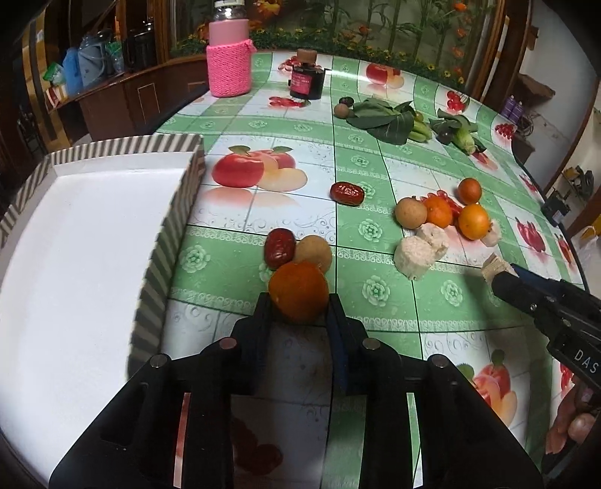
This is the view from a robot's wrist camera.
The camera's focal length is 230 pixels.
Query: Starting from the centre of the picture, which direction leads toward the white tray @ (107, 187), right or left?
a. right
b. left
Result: b. left
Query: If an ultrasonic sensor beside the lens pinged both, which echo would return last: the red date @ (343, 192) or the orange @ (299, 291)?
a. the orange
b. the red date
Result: b. the red date
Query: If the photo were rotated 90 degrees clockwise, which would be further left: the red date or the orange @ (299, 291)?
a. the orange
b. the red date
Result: a. the orange
